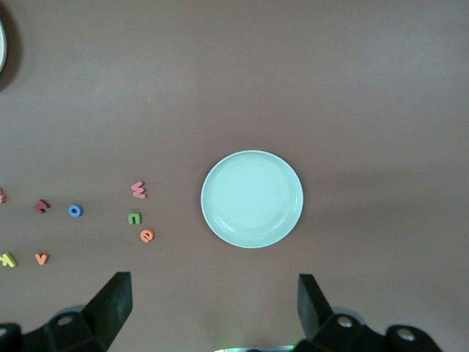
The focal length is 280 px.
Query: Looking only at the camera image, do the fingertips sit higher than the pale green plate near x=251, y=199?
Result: No
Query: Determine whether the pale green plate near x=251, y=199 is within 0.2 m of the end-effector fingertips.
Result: No
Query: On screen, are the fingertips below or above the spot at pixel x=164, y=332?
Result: Above
